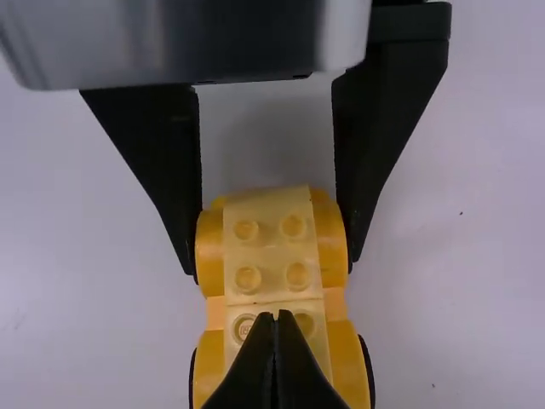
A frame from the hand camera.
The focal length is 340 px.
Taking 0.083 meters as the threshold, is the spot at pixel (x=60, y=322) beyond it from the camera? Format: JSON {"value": true}
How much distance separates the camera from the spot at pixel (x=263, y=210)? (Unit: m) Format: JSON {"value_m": 0.113}
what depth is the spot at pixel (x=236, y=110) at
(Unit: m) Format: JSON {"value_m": 0.176}
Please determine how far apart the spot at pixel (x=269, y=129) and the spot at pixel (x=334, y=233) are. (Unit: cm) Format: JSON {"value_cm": 8.1}
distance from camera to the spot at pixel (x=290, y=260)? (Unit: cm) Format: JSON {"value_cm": 10.6}
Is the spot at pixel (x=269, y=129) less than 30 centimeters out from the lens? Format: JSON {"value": true}
